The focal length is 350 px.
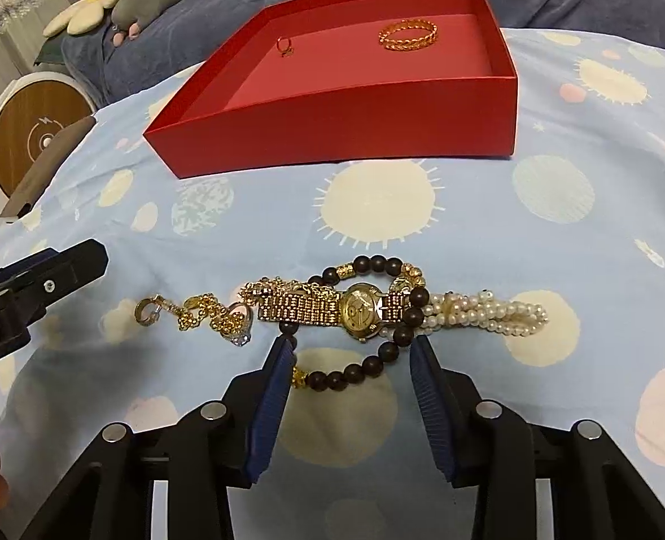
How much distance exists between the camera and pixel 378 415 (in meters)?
0.123

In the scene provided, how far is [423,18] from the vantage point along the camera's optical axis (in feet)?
0.919

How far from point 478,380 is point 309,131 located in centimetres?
15.1

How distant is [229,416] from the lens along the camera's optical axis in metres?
0.076

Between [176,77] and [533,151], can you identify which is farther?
[176,77]

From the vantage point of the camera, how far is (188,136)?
0.202 m

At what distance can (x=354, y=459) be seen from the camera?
0.382ft

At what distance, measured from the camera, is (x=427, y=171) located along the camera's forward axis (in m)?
0.177

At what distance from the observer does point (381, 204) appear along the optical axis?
17.4 cm

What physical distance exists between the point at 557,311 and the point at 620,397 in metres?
0.047

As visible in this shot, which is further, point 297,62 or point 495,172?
point 297,62

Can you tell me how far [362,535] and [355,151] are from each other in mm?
187

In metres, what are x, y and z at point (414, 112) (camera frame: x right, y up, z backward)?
(0.040, 0.077, -0.155)

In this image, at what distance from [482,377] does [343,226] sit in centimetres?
9.8

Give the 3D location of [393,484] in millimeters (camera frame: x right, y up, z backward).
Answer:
(21, -78, -108)

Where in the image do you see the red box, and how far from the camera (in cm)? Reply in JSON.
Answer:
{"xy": [350, 123], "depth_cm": 17.1}

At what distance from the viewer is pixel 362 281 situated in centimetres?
15.5

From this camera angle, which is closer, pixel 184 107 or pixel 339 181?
pixel 339 181

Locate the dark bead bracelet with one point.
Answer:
(350, 374)
